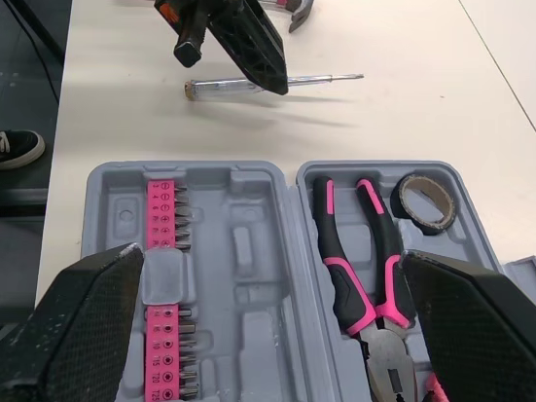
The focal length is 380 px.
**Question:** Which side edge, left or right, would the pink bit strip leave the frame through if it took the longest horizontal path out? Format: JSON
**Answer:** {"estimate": "left"}

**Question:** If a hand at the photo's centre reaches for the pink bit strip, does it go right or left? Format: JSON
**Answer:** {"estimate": "right"}

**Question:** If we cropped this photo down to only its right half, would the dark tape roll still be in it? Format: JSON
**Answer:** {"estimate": "yes"}

